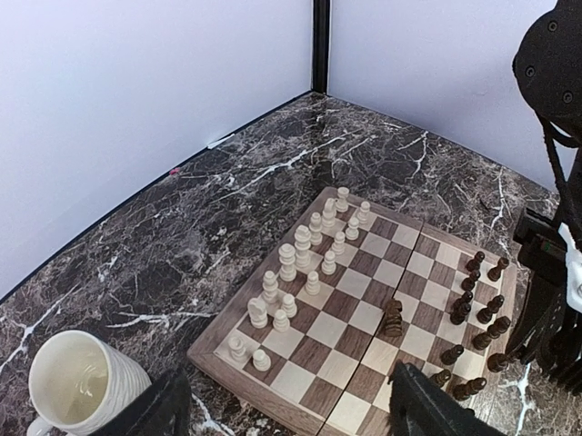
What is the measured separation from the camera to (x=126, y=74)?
39.2 cm

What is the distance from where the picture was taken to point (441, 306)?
29.4cm

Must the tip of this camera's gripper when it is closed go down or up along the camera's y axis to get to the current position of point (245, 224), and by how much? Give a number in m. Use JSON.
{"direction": "up", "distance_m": 0.048}

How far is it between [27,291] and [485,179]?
0.769 m

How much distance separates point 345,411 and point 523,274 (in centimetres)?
31.1

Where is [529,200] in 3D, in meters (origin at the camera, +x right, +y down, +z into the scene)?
(0.440, -0.035, 0.437)

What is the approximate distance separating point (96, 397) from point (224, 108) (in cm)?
52.9

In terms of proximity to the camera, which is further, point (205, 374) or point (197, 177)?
point (197, 177)

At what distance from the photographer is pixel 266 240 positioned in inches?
15.77

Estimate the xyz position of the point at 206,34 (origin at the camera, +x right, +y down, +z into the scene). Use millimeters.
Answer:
(-132, -320, 464)

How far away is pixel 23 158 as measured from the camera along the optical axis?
12.45 inches

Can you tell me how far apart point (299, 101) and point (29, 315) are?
667 millimetres

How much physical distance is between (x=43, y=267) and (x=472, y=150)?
2.795 feet

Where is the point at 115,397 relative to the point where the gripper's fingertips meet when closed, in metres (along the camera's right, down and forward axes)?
(-0.135, 0.085, 0.101)

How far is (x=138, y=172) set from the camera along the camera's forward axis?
19.34 inches

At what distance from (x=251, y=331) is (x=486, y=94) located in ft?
2.035

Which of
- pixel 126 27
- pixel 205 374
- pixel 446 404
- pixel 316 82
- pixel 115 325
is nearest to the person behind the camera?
pixel 446 404

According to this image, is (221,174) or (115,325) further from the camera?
(221,174)

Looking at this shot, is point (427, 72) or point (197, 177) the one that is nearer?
point (197, 177)

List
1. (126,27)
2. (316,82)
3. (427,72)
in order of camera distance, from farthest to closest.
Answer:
(316,82) → (427,72) → (126,27)

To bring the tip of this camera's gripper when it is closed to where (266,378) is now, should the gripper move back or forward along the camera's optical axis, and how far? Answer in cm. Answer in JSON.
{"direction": "forward", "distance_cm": 16.3}

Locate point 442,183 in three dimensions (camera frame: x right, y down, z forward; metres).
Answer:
(0.264, -0.062, 0.472)

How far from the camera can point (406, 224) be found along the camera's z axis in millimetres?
377

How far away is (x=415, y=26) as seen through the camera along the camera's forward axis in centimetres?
53.0

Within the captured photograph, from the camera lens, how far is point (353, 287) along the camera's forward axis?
0.318 metres

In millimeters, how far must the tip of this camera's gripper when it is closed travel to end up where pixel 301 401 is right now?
180

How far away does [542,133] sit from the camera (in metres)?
0.466
